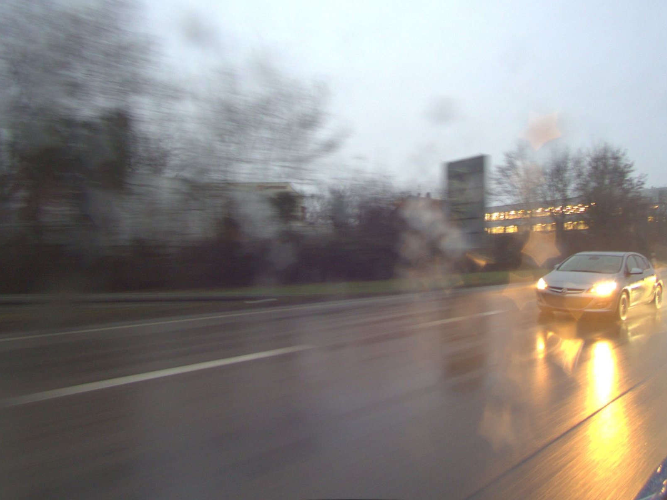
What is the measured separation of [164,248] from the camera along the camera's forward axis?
14.1 meters

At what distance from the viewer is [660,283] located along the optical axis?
998 cm

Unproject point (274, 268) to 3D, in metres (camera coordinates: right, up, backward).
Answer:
(-2.14, -0.67, -15.38)

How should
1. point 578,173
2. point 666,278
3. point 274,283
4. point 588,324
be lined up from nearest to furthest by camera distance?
point 588,324, point 666,278, point 274,283, point 578,173

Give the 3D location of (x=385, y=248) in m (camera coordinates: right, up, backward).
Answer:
(2.64, 0.05, -20.68)

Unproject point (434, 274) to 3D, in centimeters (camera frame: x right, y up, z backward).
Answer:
(527, -122, -2136)

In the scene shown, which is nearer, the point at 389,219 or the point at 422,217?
the point at 389,219

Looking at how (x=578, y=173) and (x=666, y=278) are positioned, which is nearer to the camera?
(x=666, y=278)

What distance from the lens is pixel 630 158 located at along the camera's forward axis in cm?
4169

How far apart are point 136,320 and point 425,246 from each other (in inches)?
684

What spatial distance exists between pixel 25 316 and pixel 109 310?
4.58 ft

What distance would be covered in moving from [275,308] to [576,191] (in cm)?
3671

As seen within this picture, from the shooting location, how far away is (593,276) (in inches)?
340

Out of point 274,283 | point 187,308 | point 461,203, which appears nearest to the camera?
point 187,308

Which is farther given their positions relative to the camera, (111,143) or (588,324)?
(111,143)

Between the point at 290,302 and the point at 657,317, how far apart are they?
8471 millimetres

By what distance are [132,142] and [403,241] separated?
12.5 m

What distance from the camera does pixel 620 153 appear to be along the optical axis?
3753cm

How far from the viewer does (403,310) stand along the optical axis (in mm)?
9715

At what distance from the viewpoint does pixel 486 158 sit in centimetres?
1888

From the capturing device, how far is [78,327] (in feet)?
25.2

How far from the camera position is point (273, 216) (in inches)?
643

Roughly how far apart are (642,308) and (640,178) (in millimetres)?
40613
